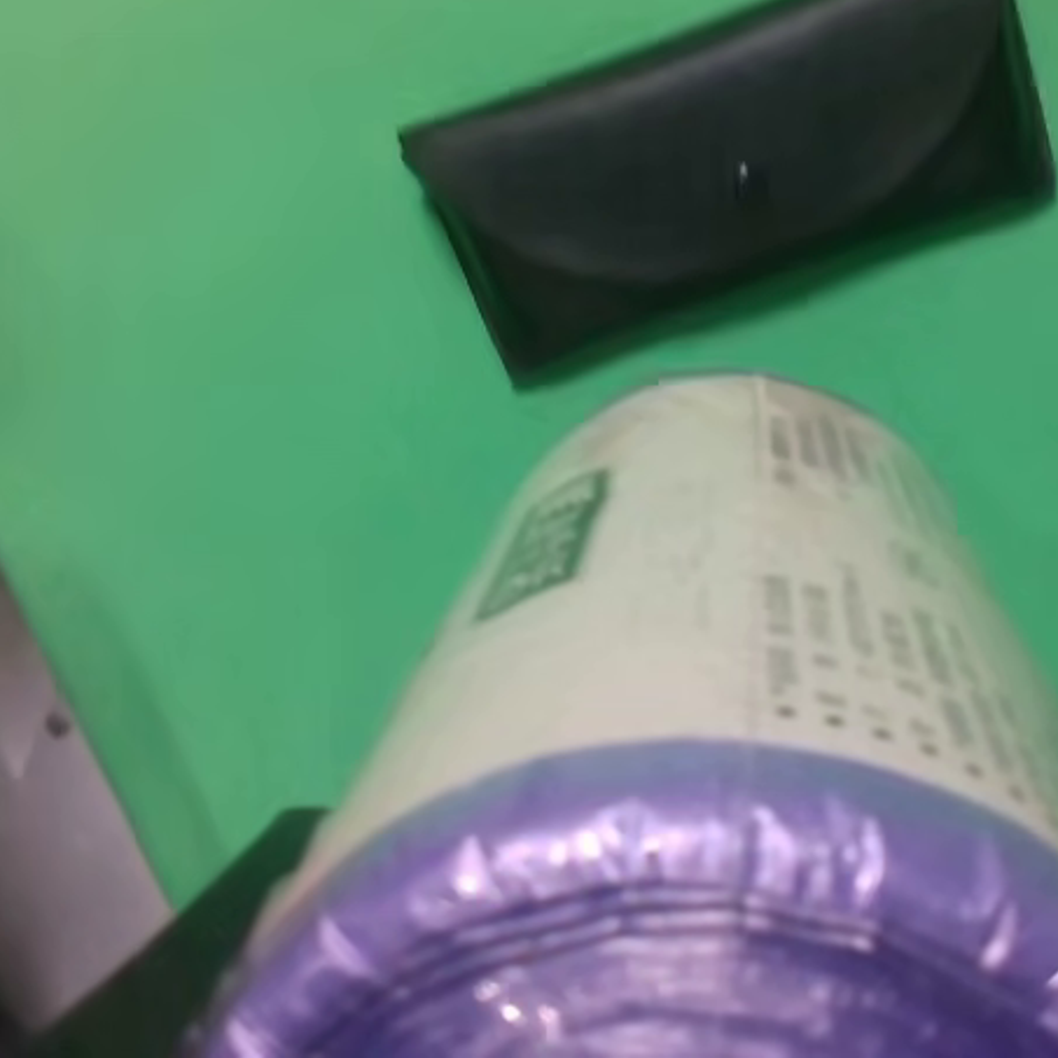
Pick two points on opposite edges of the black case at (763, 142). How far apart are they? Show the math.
Physical span ≈ 15.9 cm
Edges: (457, 247), (1025, 54)
Span in pixels = √((1025 − 457)² + (247 − 54)²) = 600 px
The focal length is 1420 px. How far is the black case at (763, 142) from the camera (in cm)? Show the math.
Distance from the camera = focal length × physical span ÷ span in pixels = 1420 × 15.9 ÷ 600 = 37.6 cm
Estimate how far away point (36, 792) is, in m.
0.54
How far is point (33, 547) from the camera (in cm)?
42.7
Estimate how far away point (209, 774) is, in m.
0.42
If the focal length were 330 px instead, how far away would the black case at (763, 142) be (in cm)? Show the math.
Distance from the camera = focal length × physical span ÷ span in pixels = 330 × 15.9 ÷ 600 = 8.7 cm
